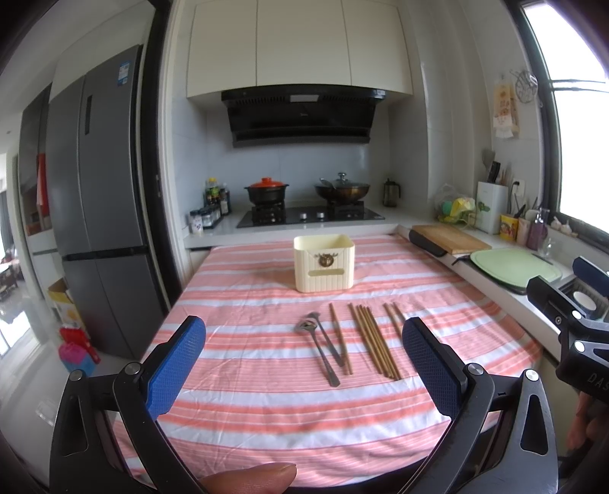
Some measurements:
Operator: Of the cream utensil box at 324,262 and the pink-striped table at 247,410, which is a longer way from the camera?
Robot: The cream utensil box is the more distant one.
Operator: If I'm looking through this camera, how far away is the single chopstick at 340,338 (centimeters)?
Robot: Approximately 45.6 centimeters.
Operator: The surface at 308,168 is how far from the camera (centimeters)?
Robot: Its depth is about 150.9 centimeters.
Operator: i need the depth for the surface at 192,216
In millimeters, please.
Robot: The surface at 192,216 sits about 1028 millimeters away.
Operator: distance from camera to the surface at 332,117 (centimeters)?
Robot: The surface at 332,117 sits about 125.7 centimeters away.
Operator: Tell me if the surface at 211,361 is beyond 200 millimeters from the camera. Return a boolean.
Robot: true
